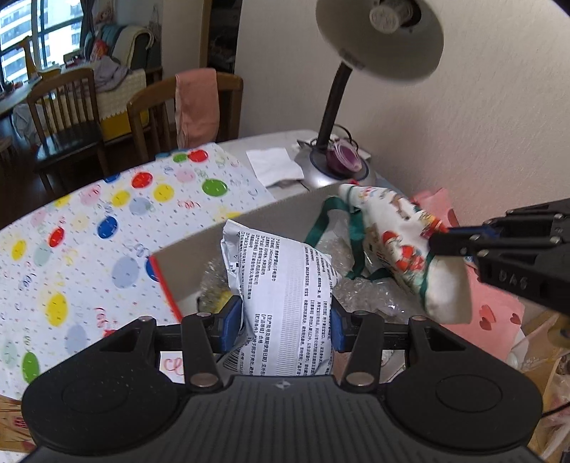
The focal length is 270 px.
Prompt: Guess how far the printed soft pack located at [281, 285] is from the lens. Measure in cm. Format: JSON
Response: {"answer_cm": 12.1}

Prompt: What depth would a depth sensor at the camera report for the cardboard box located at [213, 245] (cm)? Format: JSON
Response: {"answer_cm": 27.7}

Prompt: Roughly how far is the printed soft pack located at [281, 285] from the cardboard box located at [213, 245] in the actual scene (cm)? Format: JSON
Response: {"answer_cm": 17.2}

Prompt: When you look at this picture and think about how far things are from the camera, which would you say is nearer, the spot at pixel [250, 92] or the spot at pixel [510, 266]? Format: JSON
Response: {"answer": "spot at pixel [510, 266]"}

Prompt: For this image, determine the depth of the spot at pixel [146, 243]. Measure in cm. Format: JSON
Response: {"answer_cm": 35.4}

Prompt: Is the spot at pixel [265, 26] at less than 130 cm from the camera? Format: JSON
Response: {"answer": true}

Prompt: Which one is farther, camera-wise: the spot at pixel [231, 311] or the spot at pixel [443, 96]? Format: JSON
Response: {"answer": "spot at pixel [443, 96]"}

